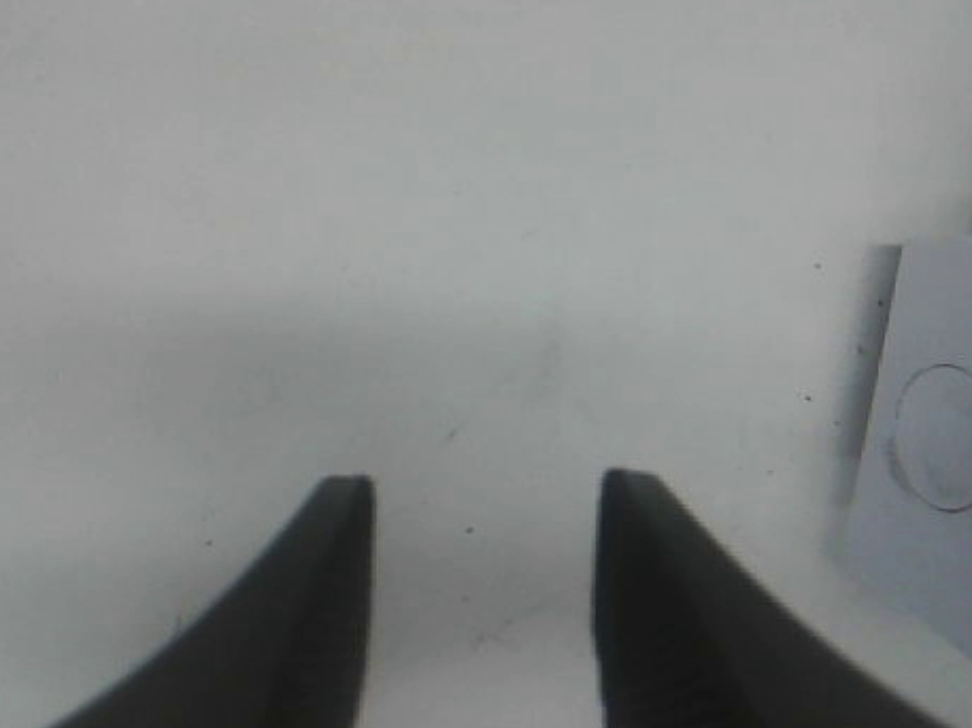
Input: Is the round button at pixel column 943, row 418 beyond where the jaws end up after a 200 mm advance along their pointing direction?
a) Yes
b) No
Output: b) No
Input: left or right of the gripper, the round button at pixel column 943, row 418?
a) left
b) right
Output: b) right
